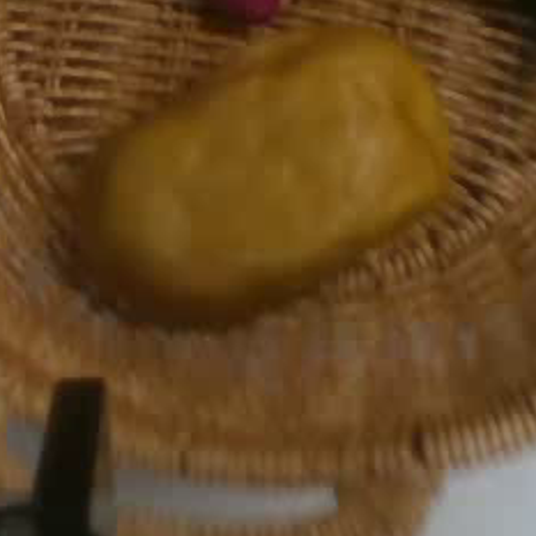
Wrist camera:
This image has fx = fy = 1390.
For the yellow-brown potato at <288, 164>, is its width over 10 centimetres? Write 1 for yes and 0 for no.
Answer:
0
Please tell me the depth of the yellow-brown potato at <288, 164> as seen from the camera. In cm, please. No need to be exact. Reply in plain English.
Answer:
I'd estimate 32 centimetres.
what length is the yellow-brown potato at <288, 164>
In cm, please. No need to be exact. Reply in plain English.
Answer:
Around 9 centimetres long.
